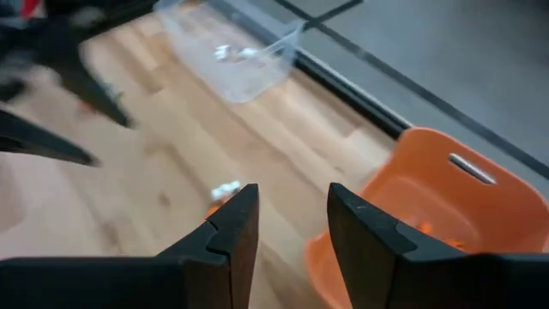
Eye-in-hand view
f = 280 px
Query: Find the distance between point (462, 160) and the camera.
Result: 28.2 centimeters
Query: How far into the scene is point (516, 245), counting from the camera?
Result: 25.0 centimeters
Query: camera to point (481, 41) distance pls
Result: 186.1 centimeters
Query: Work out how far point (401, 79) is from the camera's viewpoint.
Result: 166.5 centimeters
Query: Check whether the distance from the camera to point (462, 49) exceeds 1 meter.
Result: Yep
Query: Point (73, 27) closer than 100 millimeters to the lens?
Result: Nope
